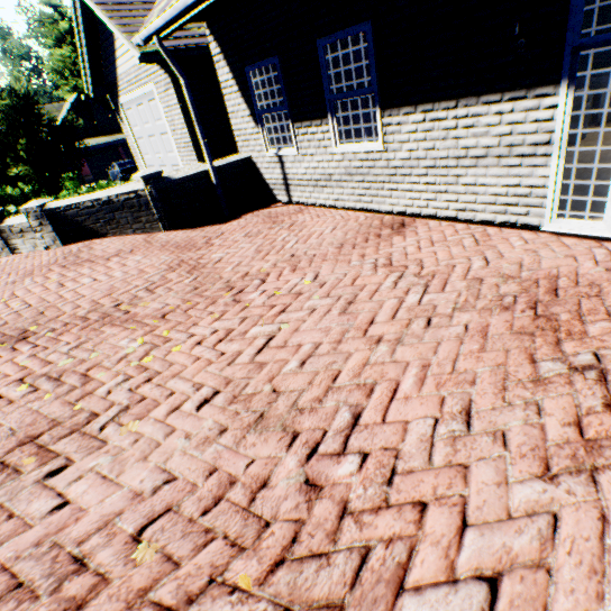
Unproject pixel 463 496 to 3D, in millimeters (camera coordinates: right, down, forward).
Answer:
(811, 978, 1856)

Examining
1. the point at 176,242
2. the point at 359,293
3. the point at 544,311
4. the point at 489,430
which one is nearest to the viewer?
the point at 489,430

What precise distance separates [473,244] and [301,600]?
402cm

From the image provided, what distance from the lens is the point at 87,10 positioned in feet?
32.6

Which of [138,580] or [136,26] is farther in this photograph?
[136,26]

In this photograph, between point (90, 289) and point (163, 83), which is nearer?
point (90, 289)

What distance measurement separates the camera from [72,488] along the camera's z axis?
91.0 inches

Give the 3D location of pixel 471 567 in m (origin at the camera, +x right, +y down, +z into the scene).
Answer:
(0.73, 1.15, 1.60)

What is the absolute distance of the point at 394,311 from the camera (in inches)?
134

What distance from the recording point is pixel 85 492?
227cm

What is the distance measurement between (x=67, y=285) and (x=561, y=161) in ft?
21.4

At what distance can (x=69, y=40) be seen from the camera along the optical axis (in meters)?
53.6

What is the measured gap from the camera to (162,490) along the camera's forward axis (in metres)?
2.20

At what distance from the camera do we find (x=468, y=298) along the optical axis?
11.1 ft

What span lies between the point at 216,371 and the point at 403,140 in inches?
161

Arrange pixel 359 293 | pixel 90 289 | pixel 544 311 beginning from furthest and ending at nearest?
1. pixel 90 289
2. pixel 359 293
3. pixel 544 311

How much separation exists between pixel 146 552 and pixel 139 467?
22.2 inches

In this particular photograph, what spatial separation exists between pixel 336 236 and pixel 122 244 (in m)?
4.05

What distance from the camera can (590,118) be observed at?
26.0 feet

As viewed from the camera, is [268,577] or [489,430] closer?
[268,577]

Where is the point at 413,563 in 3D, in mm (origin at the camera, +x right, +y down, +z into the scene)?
(493, 1164, 1654)

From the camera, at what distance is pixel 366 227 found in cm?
558

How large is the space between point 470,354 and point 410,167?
3381 mm
